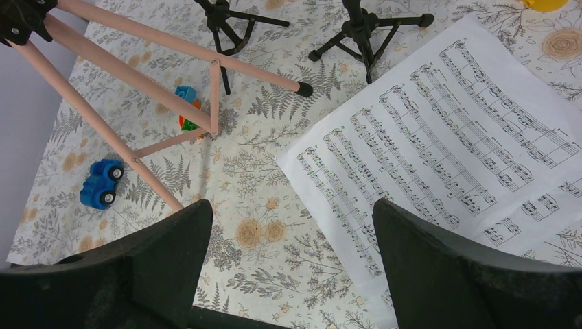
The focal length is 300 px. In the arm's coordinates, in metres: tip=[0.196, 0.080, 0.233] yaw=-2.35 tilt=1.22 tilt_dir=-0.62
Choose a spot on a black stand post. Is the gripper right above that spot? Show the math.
Black stand post: at (364, 22)
Where the gripper would land: (374, 237)
Error right in the picture ≈ 0.025 m, after correcting for the viewing angle (in raw pixels, the point is left of the landing spot)
Error up in the picture ≈ 0.230 m
Picture right, in the arm's axes = (cos(yaw), sin(yaw)) = (cos(-2.35), sin(-2.35)) = (-0.703, -0.711)
Picture up, in the arm's axes = (-sin(yaw), cos(yaw)) = (0.711, -0.703)
Move = error right × picture right + error up × picture up = 0.025 × (-0.703, -0.711) + 0.230 × (0.711, -0.703) = (0.146, -0.179) m
New position = tip + move = (0.196, 0.080) + (0.146, -0.179) = (0.342, -0.099) m
Length of the move = √(0.146² + (-0.179)²) = 0.231 m
Lined up (within 0.02 m)? 0.231 ≥ 0.02, so no
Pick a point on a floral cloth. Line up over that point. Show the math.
Floral cloth: at (275, 280)
Where the gripper would land: (374, 237)
Error right in the picture ≈ -0.131 m
Error up in the picture ≈ -0.049 m
Picture right, in the arm's axes = (cos(yaw), sin(yaw)) = (cos(-2.35), sin(-2.35)) = (-0.703, -0.711)
Picture up, in the arm's axes = (-sin(yaw), cos(yaw)) = (0.711, -0.703)
Move = error right × picture right + error up × picture up = -0.131 × (-0.703, -0.711) + (-0.049) × (0.711, -0.703) = (0.057, 0.128) m
New position = tip + move = (0.196, 0.080) + (0.057, 0.128) = (0.253, 0.208) m
Length of the move = √(0.057² + 0.128²) = 0.140 m
Lined up already (within 0.02 m)? 0.140 ≥ 0.02, so no
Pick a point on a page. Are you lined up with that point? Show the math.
Page: at (449, 140)
Where the gripper would land: (374, 237)
Error right in the picture ≈ 0.096 m
Error up in the picture ≈ 0.108 m
Picture right, in the arm's axes = (cos(yaw), sin(yaw)) = (cos(-2.35), sin(-2.35)) = (-0.703, -0.711)
Picture up, in the arm's axes = (-sin(yaw), cos(yaw)) = (0.711, -0.703)
Move = error right × picture right + error up × picture up = 0.096 × (-0.703, -0.711) + 0.108 × (0.711, -0.703) = (0.009, -0.144) m
New position = tip + move = (0.196, 0.080) + (0.009, -0.144) = (0.205, -0.064) m
Length of the move = √(0.009² + (-0.144)²) = 0.144 m
Lined up (within 0.02 m)? 0.144 ≥ 0.02, so no
